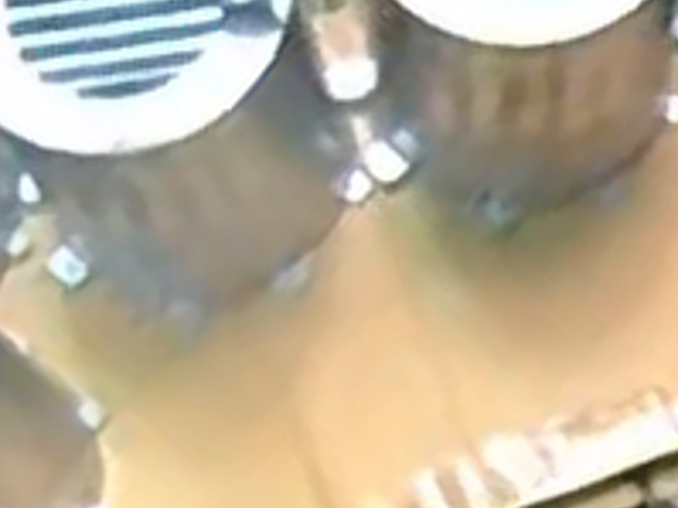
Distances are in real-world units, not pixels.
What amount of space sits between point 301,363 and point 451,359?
0.141ft

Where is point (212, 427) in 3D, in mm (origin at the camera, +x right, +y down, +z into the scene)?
(-35, 49, 642)

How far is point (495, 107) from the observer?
0.646 metres

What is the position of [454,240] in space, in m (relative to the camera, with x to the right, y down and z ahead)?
(0.034, -0.004, 0.649)

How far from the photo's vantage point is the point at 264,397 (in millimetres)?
641

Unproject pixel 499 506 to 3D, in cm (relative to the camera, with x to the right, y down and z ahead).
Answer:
(4.5, 7.1, 63.2)

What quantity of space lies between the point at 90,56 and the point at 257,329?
111 millimetres

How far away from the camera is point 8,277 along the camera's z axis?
0.679m

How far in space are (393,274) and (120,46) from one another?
4.69 inches

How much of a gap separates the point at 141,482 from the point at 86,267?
0.069 m

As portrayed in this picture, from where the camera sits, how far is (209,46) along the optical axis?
568 mm

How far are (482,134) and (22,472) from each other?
0.159 m

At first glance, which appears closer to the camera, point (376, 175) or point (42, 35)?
point (42, 35)

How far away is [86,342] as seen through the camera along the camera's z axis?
2.186ft

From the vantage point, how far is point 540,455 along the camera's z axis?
0.638 m

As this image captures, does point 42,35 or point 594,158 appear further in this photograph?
point 594,158

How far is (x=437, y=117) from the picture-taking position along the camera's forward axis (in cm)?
64.7

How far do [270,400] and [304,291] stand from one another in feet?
0.106

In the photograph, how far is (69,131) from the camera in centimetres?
56.6

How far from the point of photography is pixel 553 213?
650 millimetres
